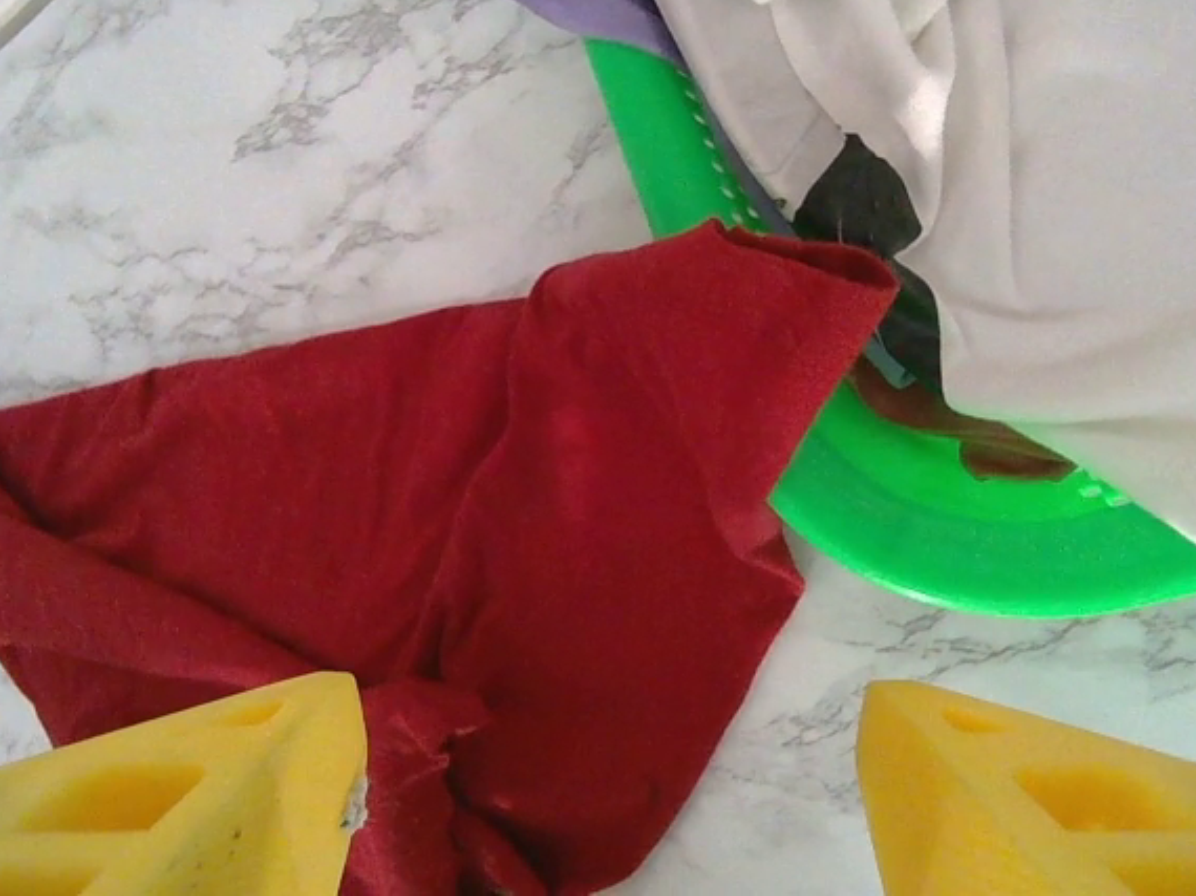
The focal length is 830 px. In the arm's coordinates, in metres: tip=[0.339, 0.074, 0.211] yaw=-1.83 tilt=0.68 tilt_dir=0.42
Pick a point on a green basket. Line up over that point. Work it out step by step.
Green basket: at (945, 531)
Going straight down, the gripper lands at: (889, 554)
Gap right in the image ≈ 0.025 m
Gap up in the image ≈ 0.014 m
Image right, in the arm's axes = (cos(yaw), sin(yaw)) = (cos(-1.83), sin(-1.83)) = (-0.256, -0.967)
Image up, in the arm's axes = (-sin(yaw), cos(yaw)) = (0.967, -0.256)
Move = gap right * image right + gap up * image up = 0.025 * (-0.256, -0.967) + 0.014 * (0.967, -0.256) = (0.007, -0.028) m
Goal = tip + move = (0.339, 0.074) + (0.007, -0.028) = (0.346, 0.046) m
Distance to move = sqrt(0.007^2 + (-0.028)^2) = 0.029 m
Lined up before moving (within 0.02 m)? 0.029 >= 0.02, so no
